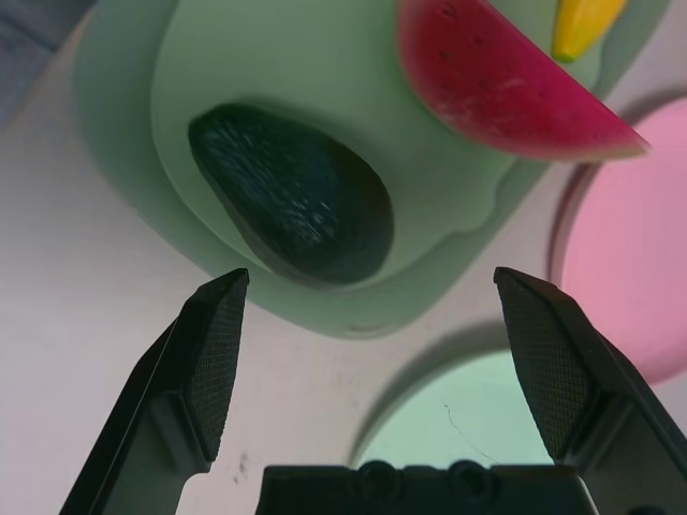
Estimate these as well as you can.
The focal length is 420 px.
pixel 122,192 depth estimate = 0.19 m
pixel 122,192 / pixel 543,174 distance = 0.22 m
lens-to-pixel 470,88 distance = 0.17 m
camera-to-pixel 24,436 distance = 0.20 m
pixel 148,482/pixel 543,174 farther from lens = pixel 543,174
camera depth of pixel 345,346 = 0.23 m
